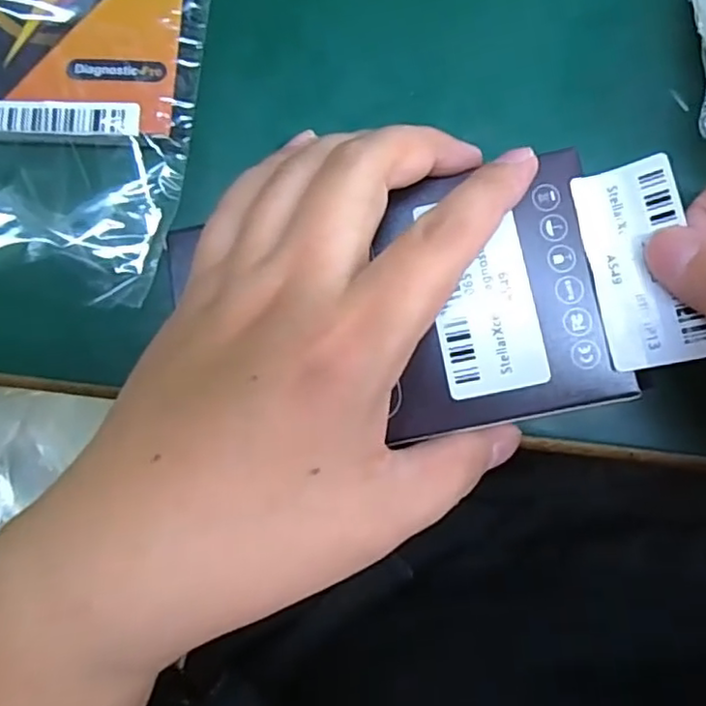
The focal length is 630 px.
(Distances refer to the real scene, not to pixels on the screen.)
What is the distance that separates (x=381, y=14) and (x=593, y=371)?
142mm

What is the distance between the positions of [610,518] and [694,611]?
0.05m

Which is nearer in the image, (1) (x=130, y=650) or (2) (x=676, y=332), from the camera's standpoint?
(1) (x=130, y=650)

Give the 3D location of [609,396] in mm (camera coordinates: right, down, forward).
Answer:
(76, 12, 187)

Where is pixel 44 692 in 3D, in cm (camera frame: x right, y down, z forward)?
(-6.6, 7.2, 15.3)

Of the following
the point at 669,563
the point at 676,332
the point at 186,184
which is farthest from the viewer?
the point at 669,563

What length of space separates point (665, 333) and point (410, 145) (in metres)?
0.09

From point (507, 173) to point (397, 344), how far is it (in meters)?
0.06

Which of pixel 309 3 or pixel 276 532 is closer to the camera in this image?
pixel 276 532

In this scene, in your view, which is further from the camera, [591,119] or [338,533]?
[591,119]

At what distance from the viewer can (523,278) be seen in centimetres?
18.8

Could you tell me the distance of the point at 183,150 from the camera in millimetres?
198

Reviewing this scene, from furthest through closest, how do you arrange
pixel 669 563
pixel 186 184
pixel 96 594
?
pixel 669 563 > pixel 186 184 > pixel 96 594

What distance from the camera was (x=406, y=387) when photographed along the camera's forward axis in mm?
192

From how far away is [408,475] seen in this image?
0.17 metres

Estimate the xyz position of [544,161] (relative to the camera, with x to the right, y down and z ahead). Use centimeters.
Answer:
(6.1, -6.1, 18.9)

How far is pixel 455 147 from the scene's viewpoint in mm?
185

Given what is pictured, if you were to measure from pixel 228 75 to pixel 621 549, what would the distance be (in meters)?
0.26

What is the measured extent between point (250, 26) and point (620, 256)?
0.477ft

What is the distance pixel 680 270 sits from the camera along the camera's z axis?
0.548 feet

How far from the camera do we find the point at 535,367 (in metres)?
0.19

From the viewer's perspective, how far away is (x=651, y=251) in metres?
0.17

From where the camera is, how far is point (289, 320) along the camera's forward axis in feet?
0.50
